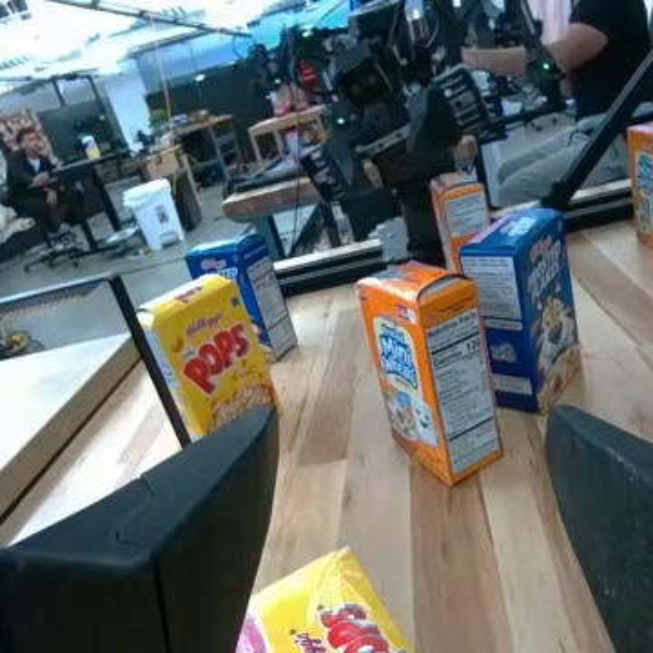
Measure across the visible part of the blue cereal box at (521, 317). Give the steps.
Real span ~ 13.3 cm
Opposite edges: (507, 215), (535, 411)
Span in pixels = sqrt((535 - 507)**2 + (411 - 215)**2) = 198 px
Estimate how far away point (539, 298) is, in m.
0.383
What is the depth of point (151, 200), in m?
4.373
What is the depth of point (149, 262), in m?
4.411
